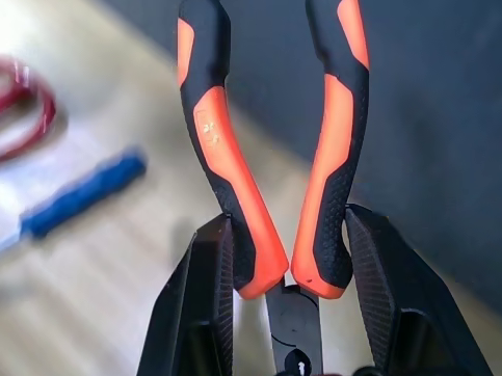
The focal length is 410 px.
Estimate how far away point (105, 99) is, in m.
0.302
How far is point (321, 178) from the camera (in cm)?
11.8
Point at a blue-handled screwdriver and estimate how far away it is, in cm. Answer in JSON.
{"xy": [113, 176], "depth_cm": 27.2}
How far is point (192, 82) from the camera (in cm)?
12.1
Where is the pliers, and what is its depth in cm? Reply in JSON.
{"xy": [321, 269], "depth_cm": 11.6}
